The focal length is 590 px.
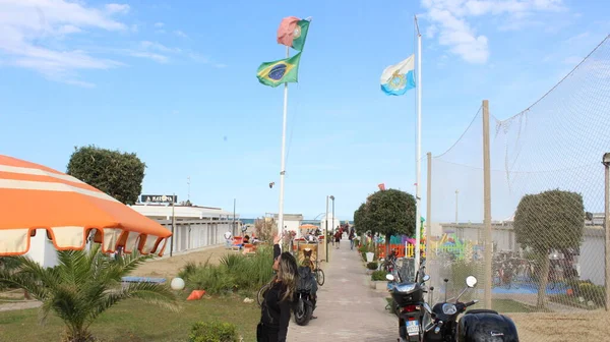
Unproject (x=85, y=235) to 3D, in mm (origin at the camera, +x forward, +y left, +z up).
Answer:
(4559, 1698, -500)

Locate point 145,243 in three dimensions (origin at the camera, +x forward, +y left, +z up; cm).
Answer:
(568, 154, -70)

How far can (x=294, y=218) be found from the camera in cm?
5431

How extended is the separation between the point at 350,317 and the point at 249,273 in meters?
3.64

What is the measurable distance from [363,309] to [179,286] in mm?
4902

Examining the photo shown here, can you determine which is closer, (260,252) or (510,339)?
(510,339)

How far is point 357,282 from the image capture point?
21281 millimetres

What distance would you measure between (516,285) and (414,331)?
129 centimetres

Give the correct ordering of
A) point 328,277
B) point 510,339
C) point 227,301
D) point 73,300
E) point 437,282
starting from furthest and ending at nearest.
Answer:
point 328,277
point 227,301
point 437,282
point 73,300
point 510,339

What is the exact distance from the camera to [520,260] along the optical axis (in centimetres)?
655

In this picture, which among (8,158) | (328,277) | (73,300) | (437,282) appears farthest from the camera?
(328,277)

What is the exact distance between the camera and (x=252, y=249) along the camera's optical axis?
96.7 ft

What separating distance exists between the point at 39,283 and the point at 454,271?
20.3 feet

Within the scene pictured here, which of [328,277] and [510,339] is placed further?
[328,277]

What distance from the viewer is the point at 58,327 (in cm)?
1049

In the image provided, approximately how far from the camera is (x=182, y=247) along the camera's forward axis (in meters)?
39.8

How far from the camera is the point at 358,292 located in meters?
17.9

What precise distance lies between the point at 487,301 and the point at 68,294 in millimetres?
5128

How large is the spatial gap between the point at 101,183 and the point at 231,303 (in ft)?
40.6

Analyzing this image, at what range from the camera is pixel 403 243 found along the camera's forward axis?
3055 centimetres

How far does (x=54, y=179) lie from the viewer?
211 inches

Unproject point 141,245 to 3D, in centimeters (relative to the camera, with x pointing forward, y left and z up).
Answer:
(567, 157, -72)

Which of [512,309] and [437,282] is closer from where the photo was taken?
[512,309]
